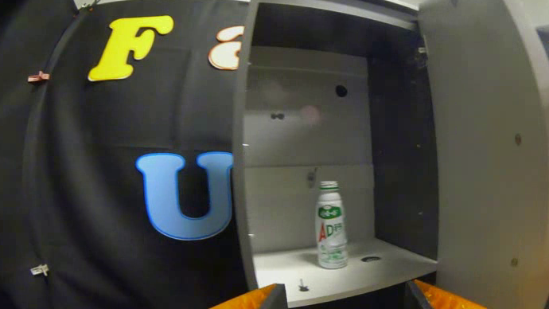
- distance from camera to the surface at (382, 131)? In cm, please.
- 62.8cm.
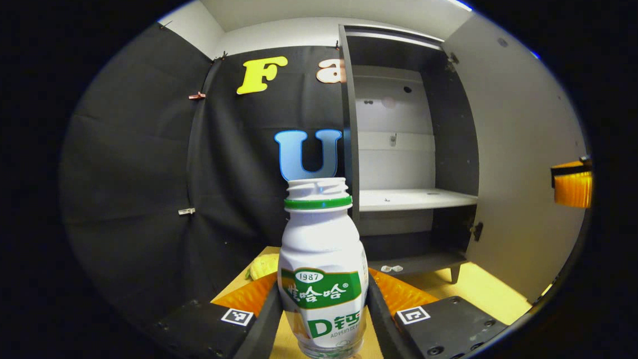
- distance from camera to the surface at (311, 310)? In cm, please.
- 7.8cm.
